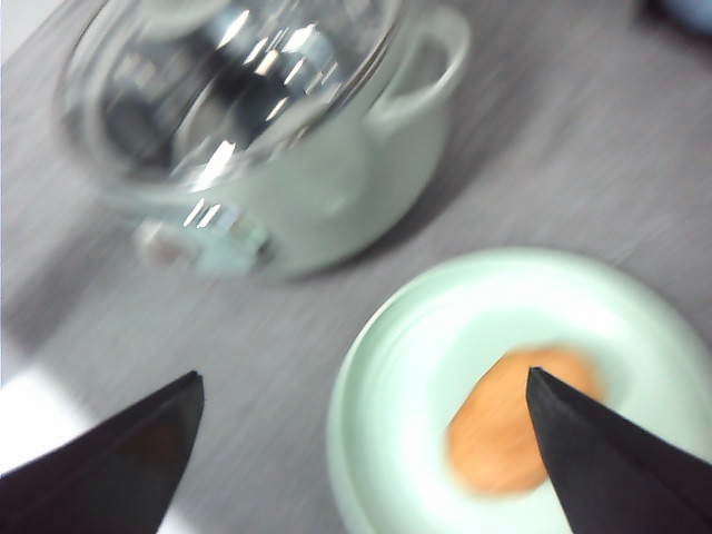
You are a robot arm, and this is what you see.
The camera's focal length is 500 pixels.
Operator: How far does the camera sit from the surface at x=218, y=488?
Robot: 12.9 inches.
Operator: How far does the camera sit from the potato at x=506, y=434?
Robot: 9.3 inches.
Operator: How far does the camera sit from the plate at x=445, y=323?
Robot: 12.6 inches.
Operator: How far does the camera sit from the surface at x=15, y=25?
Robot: 26.4 inches.
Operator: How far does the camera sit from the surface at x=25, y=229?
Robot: 19.9 inches.
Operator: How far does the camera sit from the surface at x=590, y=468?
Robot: 3.8 inches.
